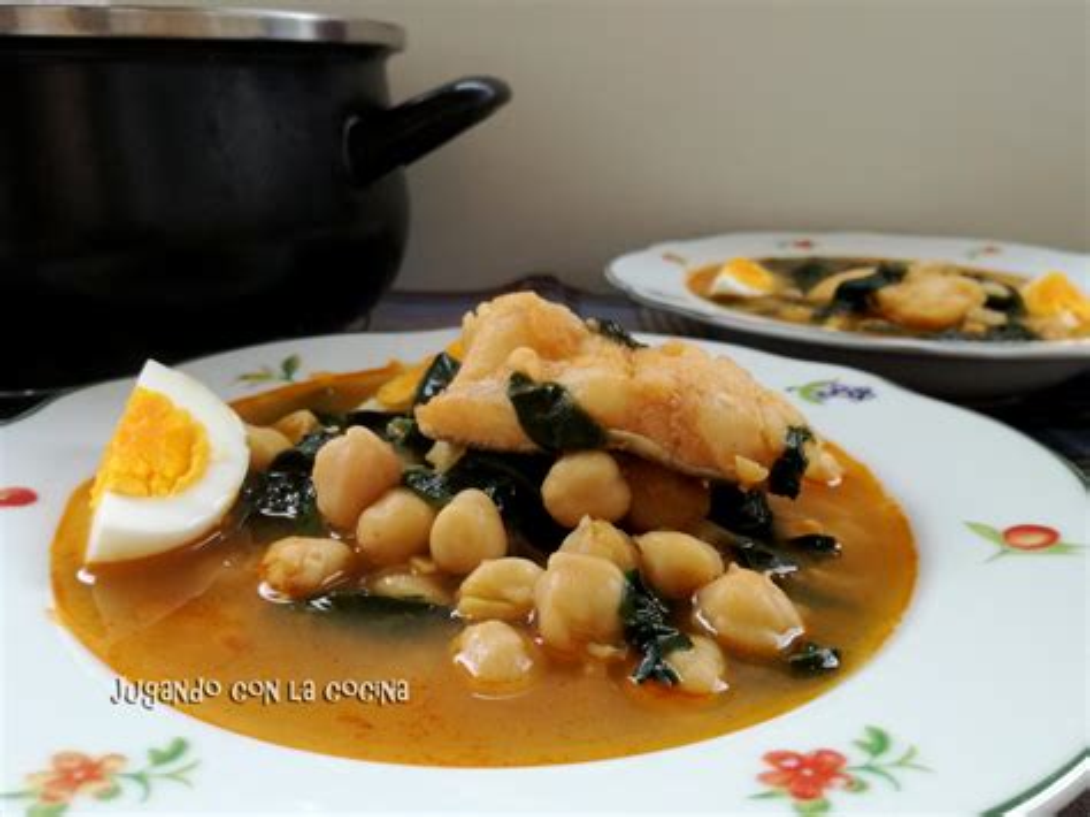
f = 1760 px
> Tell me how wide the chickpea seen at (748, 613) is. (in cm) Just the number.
1.3
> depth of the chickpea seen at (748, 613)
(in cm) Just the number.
27.9
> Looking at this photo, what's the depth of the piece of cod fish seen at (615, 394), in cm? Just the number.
29.8
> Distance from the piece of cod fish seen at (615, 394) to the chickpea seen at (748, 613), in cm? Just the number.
4.5
